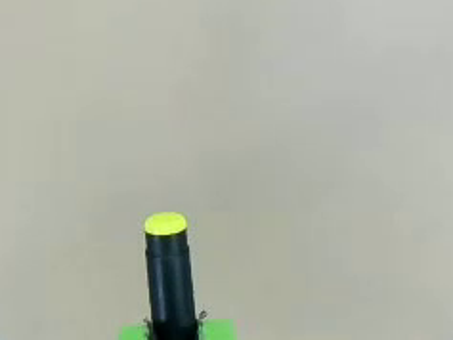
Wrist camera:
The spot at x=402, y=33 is 0.0 cm above the table.
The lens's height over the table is 42.0 cm.
